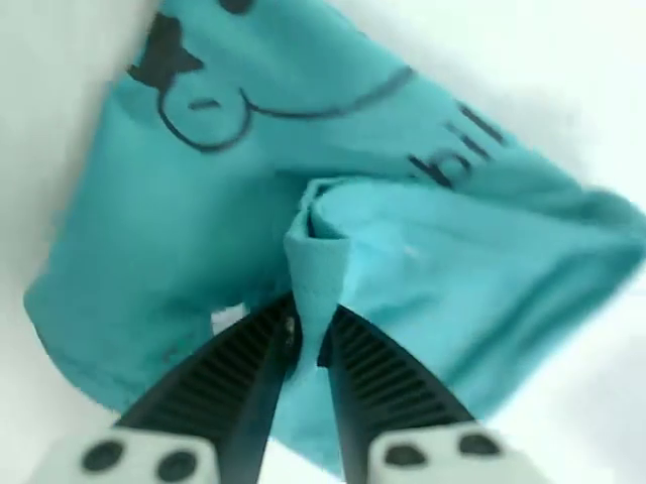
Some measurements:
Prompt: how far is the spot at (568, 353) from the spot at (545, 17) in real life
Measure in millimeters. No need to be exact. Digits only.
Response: 129

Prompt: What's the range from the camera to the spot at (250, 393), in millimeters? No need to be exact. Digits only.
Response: 92

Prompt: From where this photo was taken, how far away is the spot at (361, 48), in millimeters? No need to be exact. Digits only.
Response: 133

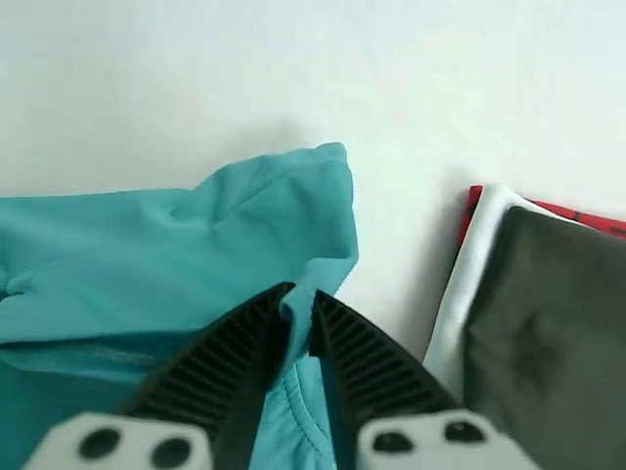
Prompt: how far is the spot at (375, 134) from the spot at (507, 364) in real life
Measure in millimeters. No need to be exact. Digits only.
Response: 132

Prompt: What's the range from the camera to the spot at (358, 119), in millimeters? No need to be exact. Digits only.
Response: 243

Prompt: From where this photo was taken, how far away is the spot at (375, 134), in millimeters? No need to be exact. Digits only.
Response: 242

